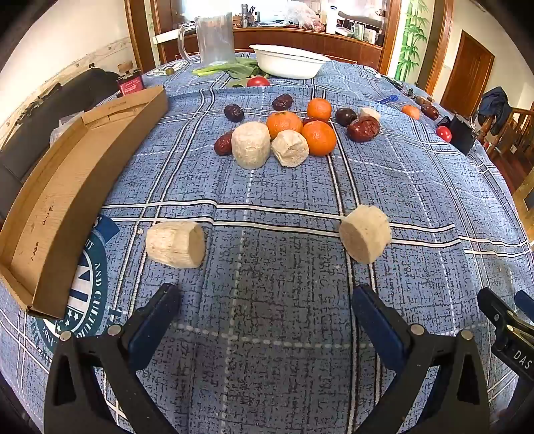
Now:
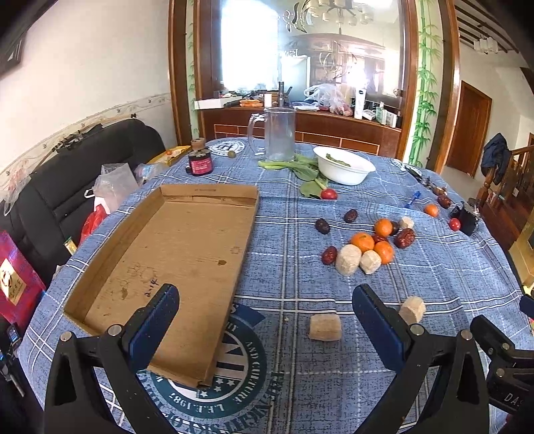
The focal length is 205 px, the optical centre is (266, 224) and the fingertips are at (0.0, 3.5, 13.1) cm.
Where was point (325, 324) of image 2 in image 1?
[163, 236]
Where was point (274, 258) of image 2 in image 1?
[158, 156]
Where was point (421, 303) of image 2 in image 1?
[384, 222]
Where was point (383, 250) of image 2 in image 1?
[316, 133]
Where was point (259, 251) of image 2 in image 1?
[145, 151]
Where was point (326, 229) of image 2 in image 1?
[237, 115]
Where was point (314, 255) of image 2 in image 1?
[209, 145]
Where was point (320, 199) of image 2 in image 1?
[242, 87]
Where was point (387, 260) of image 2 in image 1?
[324, 148]
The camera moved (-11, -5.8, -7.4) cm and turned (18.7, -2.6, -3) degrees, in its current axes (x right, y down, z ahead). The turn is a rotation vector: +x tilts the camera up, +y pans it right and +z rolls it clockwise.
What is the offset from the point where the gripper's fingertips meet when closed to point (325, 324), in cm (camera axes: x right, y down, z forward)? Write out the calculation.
In image 1: (163, 236)
Lens distortion: too large to triangulate
Estimated depth ≈ 17.3 cm
Right of the camera ≈ 5.7 cm
Down from the camera ≈ 9.5 cm
From the fingertips = (right, down, depth) − fingertips = (5.7, 9.5, 17.3) − (0.0, 3.5, 13.1) = (5.7, 6.0, 4.2) cm
Would closing now pinch that exact spot? no
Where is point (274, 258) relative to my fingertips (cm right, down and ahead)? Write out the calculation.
In image 1: (158, 156)
Lens distortion: too large to triangulate
Estimated depth ≈ 27.1 cm
Right of the camera = (x − centre x) × depth / focal length = (274 − 266) × 27.1 / 205 = 1.1 cm
Down from the camera = (y − centre y) × depth / focal length = (258 − 224) × 27.1 / 205 = 4.5 cm
From the fingertips = (right, down, depth) − fingertips = (1.1, 4.5, 27.1) − (0.0, 3.5, 13.1) = (1.1, 1.0, 14.0) cm
Would closing now pinch that exact spot? no
